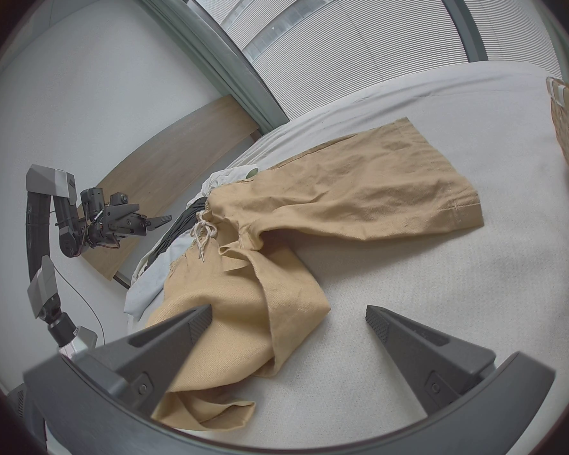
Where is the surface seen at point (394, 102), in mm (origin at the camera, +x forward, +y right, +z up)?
(281, 258, 293)

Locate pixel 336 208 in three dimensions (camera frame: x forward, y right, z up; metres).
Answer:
(0.135, 0.044, 0.016)

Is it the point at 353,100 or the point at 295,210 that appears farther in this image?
the point at 353,100

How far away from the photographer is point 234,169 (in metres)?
0.54

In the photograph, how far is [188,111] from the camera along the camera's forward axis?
93.2 cm

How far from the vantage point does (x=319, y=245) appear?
5.81 inches

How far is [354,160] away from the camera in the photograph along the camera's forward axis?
0.20 metres

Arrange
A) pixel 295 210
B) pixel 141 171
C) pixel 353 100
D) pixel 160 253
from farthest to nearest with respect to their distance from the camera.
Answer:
pixel 141 171 → pixel 353 100 → pixel 160 253 → pixel 295 210

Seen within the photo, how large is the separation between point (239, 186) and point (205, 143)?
0.89 meters

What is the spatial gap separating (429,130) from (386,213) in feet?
0.58

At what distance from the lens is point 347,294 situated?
0.10 meters

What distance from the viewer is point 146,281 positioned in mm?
371

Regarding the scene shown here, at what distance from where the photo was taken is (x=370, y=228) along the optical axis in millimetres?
112

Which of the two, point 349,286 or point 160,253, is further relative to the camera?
point 160,253

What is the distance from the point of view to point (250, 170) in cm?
50.0

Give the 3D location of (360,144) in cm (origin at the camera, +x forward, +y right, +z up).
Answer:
(22.7, 11.8, 13.0)

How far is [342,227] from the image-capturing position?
0.12 m

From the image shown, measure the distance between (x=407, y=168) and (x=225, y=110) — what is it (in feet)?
4.58

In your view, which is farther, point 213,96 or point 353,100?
point 213,96

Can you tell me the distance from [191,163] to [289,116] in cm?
84.0

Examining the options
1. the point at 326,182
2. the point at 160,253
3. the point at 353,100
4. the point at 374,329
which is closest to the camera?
the point at 374,329

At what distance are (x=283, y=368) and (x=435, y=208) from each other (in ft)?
0.50

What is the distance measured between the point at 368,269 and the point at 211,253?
266mm
